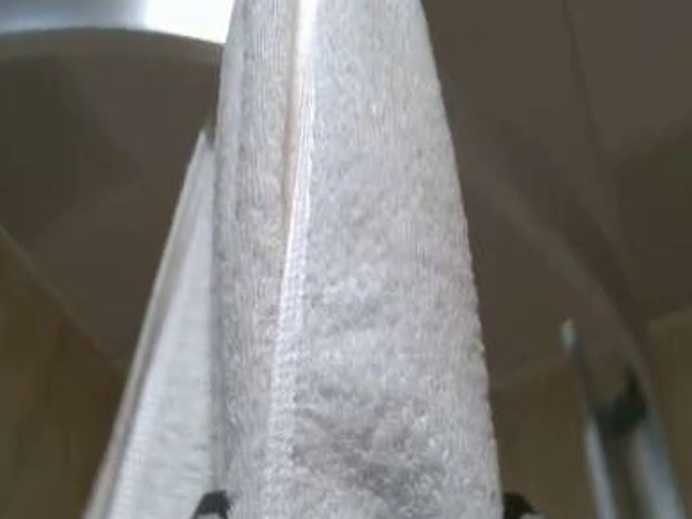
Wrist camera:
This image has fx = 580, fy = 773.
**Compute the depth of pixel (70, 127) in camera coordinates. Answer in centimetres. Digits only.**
82.8

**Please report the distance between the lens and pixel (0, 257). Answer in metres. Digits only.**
0.926

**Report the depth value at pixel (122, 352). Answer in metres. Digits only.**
1.054

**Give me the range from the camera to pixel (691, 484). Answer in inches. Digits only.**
32.9

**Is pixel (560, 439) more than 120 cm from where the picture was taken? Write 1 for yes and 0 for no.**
0

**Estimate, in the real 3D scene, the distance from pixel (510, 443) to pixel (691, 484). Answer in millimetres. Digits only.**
276

